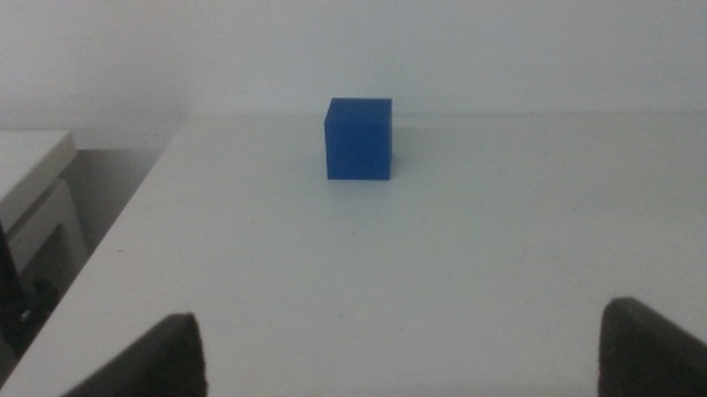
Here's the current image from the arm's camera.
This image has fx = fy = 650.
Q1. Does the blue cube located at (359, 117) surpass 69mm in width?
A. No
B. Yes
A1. A. No

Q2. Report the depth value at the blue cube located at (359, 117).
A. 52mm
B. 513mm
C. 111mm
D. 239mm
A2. B. 513mm

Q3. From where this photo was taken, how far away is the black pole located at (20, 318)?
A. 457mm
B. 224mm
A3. A. 457mm

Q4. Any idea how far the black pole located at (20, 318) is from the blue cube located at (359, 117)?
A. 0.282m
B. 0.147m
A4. A. 0.282m

